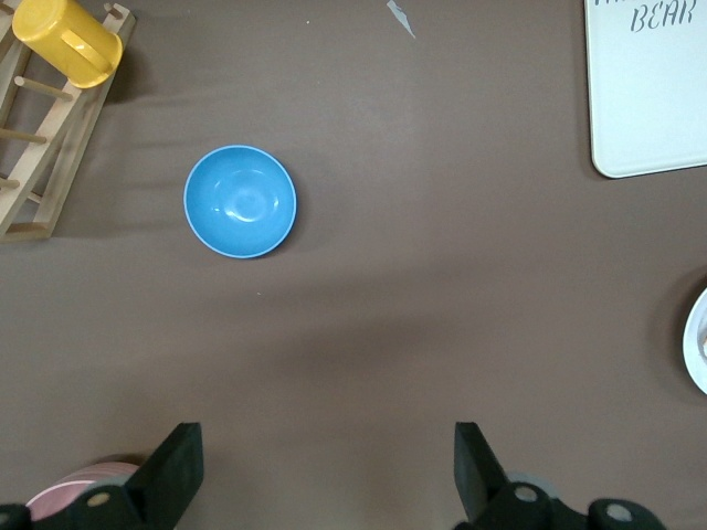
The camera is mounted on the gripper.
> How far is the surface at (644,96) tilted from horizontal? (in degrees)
1
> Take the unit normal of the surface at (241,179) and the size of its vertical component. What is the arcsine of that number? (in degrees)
75
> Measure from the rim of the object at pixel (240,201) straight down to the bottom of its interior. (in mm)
37
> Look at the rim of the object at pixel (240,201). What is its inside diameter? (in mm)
126
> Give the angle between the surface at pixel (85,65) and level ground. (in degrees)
64
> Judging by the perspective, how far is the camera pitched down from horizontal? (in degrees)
81
